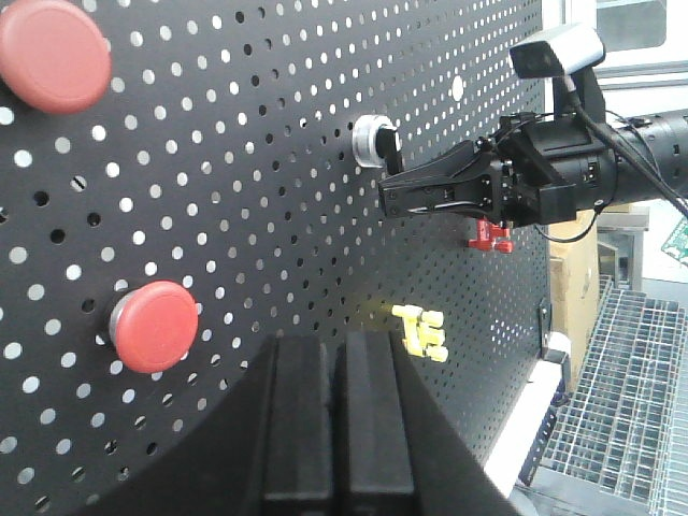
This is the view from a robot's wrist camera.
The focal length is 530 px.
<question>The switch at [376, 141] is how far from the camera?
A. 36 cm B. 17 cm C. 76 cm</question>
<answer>A</answer>
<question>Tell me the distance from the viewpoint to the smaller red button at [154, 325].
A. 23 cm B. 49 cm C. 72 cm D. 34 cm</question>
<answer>A</answer>
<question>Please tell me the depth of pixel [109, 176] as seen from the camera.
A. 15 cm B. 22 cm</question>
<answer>B</answer>
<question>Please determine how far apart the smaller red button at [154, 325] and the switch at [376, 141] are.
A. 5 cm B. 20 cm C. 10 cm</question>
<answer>B</answer>
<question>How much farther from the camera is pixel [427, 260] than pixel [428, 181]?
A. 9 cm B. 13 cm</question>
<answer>B</answer>
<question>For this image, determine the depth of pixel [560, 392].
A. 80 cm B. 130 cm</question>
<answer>A</answer>
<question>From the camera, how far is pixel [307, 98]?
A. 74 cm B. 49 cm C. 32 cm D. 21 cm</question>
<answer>C</answer>
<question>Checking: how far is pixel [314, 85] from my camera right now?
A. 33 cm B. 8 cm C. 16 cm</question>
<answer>A</answer>
